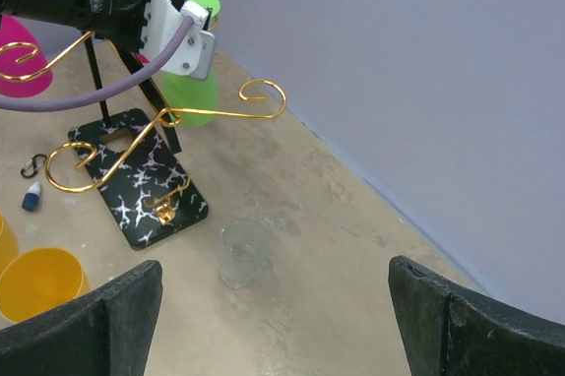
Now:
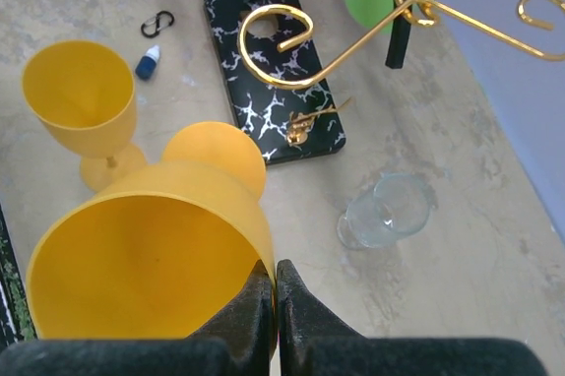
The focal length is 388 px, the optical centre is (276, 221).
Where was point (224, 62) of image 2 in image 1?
[95, 178]
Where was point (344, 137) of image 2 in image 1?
[206, 204]
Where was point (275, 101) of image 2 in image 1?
[142, 195]
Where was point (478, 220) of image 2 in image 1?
[337, 233]
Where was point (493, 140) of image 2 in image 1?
[332, 168]
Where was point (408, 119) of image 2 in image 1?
[258, 174]
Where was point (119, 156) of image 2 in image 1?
hidden
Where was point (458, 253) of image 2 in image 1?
[327, 263]
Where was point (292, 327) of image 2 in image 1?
on the gripper
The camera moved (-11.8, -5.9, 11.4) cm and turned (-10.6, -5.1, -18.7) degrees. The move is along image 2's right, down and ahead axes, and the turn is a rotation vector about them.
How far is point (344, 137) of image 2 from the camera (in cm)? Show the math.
Match in image 1: (206, 204)
Lens distortion: small
Without the rotation = (206, 204) rotated by (10.6, 5.1, 18.7) degrees = (260, 116)
Shift in x = 260 − 344 = -84 px
Pixels from centre = 260 − 276 = -16 px
Depth = (focal length × move right − pixels from centre × move ahead) ÷ shift = (388 × (-11.8) − (-16) × 11.4) ÷ (-84) = (-4578.4 − (-182.4)) ÷ (-84) = -4396 ÷ (-84) = 52.3 cm
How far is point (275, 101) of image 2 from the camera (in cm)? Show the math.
Match in image 1: (142, 195)
Lens distortion: small
Without the rotation = (142, 195) rotated by (10.6, 5.1, 18.7) degrees = (202, 87)
Shift in x = 202 − 275 = -73 px
Pixels from centre = 202 − 276 = -74 px
Depth = (focal length × move right − pixels from centre × move ahead) ÷ shift = (388 × (-11.8) − (-74) × 11.4) ÷ (-73) = (-4578.4 − (-843.6)) ÷ (-73) = -3734.8 ÷ (-73) = 51.2 cm
